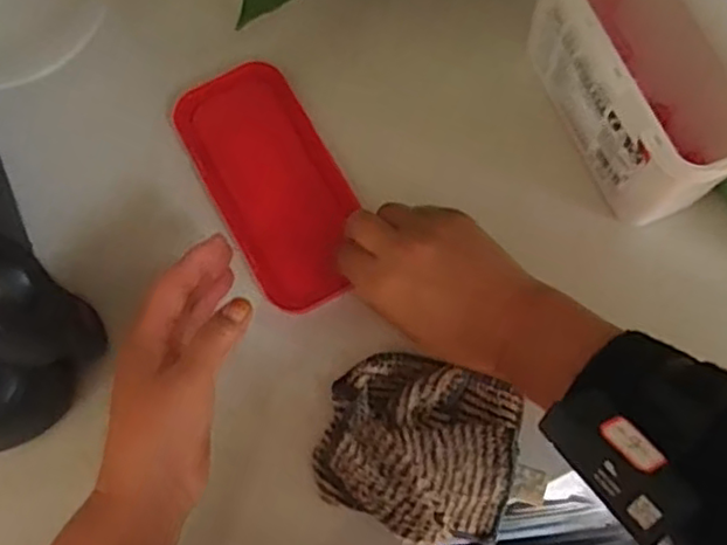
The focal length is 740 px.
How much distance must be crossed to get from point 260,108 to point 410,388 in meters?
0.22

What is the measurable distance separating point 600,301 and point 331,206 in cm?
19.6

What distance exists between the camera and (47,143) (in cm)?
53.6

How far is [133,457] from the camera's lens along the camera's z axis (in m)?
0.37

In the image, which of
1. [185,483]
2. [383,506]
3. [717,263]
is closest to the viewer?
[185,483]

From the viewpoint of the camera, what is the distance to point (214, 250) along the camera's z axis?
0.44 meters

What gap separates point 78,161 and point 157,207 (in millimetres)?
68

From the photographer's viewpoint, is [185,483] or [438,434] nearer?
[185,483]

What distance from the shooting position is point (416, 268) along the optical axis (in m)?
0.42

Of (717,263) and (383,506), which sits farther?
(717,263)

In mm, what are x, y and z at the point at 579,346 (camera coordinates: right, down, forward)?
(112, 39, 386)

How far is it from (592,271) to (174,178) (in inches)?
11.91

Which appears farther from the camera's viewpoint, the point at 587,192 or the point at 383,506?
the point at 587,192

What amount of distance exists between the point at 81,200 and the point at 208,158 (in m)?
0.10

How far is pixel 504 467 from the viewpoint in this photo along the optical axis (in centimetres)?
45.7

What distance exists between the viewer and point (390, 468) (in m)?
0.44

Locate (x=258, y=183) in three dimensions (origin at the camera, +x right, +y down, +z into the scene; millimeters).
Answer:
(-72, -61, 510)

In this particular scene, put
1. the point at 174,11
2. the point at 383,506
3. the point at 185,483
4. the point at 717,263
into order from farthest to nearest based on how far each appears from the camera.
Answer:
the point at 174,11
the point at 717,263
the point at 383,506
the point at 185,483

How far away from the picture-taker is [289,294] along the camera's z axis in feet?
1.64

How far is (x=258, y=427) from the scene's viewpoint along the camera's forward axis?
509mm

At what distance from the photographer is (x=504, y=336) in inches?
15.81

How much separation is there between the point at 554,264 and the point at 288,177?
19.6 cm

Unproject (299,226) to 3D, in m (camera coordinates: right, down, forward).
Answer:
(-0.043, -0.031, 0.501)
